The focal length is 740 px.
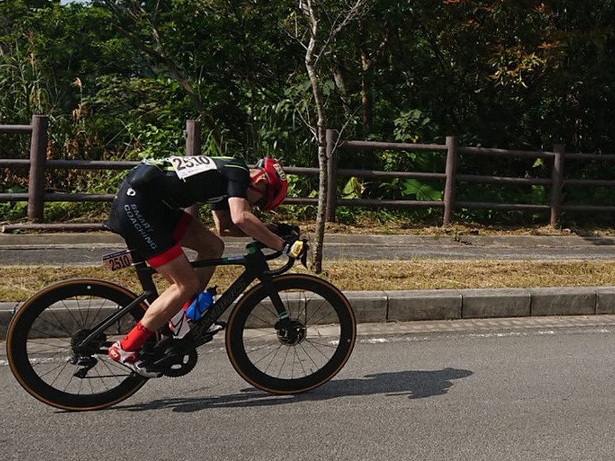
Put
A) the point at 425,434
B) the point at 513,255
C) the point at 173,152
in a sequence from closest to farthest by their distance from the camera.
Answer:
the point at 425,434 → the point at 513,255 → the point at 173,152

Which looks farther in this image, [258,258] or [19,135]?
[19,135]

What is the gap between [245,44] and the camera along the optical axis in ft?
41.0

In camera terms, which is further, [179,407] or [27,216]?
[27,216]

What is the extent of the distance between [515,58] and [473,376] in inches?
292

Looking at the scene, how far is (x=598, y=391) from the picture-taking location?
15.9ft

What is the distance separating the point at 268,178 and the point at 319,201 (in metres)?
3.35

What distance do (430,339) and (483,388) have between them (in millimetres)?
1245

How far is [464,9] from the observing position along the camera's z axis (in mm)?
11621

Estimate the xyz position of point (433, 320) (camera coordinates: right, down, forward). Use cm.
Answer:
(115, 82, 676)

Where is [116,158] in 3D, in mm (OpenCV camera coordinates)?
(-2984, -1132, 11571)

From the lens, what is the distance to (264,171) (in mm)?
4244

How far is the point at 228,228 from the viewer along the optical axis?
14.9 ft

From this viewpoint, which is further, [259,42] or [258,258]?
[259,42]

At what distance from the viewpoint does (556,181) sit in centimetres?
1179

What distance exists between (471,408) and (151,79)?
11.4 m

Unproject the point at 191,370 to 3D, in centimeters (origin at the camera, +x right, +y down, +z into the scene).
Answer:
(-70, 84, 443)

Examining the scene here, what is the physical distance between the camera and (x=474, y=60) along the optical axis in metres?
12.1

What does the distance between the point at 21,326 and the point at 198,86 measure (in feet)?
29.8

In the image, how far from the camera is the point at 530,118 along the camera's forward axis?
1356 cm

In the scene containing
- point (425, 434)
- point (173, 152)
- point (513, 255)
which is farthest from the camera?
point (173, 152)

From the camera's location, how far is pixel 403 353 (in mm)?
5609

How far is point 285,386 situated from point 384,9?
26.0 ft
